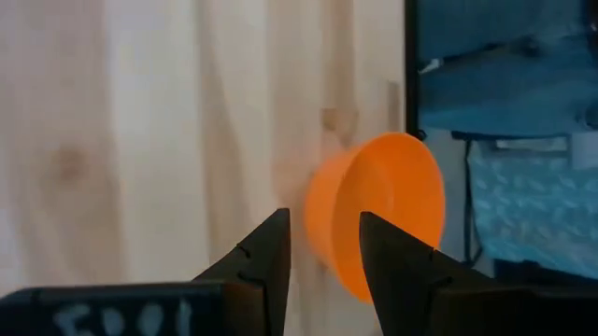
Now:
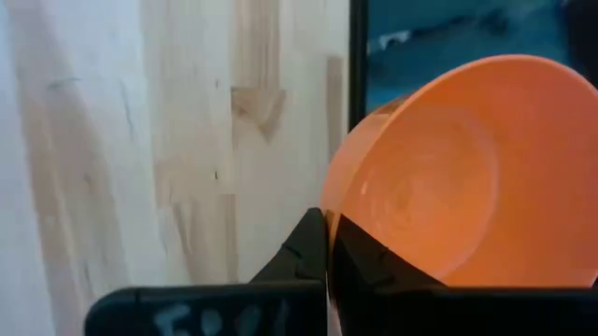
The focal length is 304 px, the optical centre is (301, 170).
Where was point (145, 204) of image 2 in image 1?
[264, 197]
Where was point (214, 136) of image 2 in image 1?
[309, 146]
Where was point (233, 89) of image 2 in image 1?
[322, 110]
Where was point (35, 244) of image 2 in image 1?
[201, 222]
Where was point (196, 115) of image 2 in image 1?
[298, 130]
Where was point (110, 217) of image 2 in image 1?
[243, 206]
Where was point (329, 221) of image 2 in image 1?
on the gripper
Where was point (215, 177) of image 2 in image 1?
[310, 178]
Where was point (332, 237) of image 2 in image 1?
on the gripper
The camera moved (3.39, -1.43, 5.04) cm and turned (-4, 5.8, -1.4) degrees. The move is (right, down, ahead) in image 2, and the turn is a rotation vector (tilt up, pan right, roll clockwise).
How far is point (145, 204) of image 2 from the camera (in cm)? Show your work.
Same point in image 1: (264, 197)
Lens distortion: small
Without the rotation = (264, 197) rotated by (4, -5.8, 1.4) degrees = (232, 175)
Shift in x = 232 - 145 = 87 px
Pixels from centre = 232 - 301 = -69 px
Depth = (focal length * move right - pixels from centre * move ahead) / shift = (304 * 3.39 - (-69) * 5.04) / 87 = (1030.56 - (-347.76)) / 87 = 1378.32 / 87 = 15.8 cm
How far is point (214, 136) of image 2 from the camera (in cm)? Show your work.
Same point in image 1: (309, 146)
Lens distortion: small
Without the rotation = (309, 146) rotated by (4, -5.8, 1.4) degrees = (279, 124)
Shift in x = 279 - 214 = 65 px
Pixels from centre = 279 - 301 = -22 px
Depth = (focal length * move right - pixels from centre * move ahead) / shift = (304 * 3.39 - (-22) * 5.04) / 65 = (1030.56 - (-110.88)) / 65 = 1141.44 / 65 = 17.6 cm
